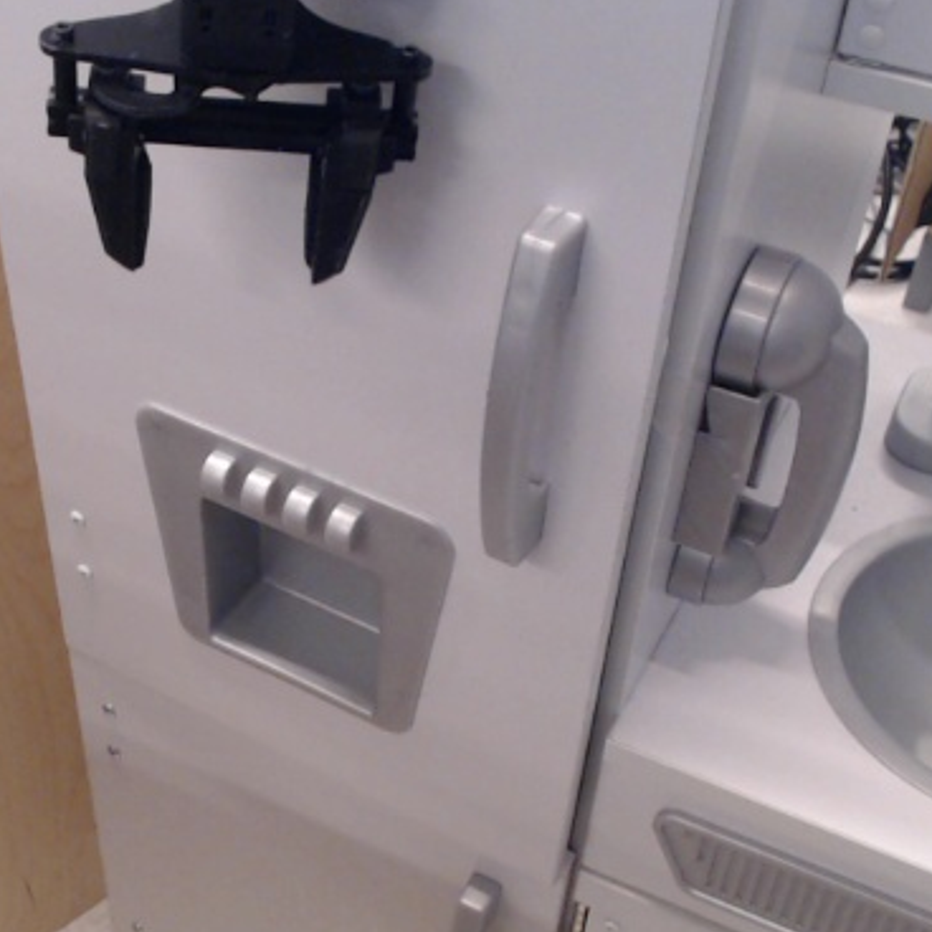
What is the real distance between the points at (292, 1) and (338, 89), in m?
0.05
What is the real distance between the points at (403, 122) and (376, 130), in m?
0.01
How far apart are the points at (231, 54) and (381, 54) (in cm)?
4.2
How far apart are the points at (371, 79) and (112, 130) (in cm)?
7.0
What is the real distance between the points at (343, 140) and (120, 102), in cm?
6.1
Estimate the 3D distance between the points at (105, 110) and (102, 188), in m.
0.02
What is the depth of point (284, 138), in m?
0.42
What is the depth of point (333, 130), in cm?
41.9
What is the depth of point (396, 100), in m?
0.42
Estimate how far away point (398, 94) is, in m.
0.41
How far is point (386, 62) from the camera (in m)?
0.41
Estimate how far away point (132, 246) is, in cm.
44.2
